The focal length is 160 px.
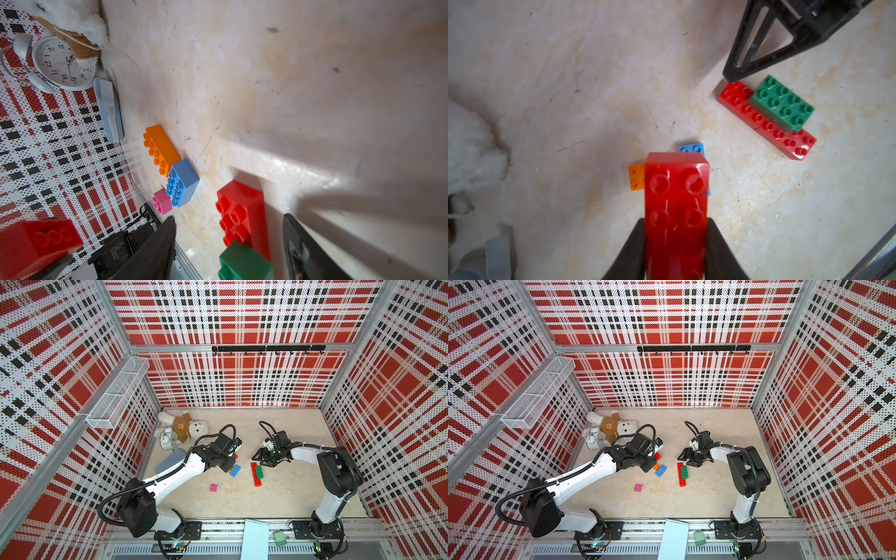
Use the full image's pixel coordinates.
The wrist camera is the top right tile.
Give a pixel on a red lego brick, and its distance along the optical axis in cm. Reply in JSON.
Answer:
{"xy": [676, 193], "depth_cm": 7.3}

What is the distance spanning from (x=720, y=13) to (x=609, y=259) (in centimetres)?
36.5

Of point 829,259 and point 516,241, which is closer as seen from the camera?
point 829,259

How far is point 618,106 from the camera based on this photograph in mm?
231

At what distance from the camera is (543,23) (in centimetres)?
24.6

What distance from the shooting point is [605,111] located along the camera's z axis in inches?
9.14

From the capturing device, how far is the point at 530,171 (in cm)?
23.5

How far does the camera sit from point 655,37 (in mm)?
233

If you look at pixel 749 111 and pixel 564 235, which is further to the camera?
pixel 564 235

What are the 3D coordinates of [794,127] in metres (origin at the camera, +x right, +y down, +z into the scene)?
(0.139, -0.012, 0.180)

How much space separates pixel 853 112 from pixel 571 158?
39.8 cm

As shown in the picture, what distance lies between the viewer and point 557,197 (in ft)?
0.758

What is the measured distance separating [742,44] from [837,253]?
27.2 cm

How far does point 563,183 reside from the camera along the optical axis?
0.231 meters

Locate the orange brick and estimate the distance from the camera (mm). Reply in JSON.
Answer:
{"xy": [637, 177], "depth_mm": 205}

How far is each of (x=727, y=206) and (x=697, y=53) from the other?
0.673 feet

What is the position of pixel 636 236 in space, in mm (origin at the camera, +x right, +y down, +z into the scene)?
(-18, 45, 77)

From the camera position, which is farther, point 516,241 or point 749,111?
point 516,241

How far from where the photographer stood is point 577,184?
23.0 cm
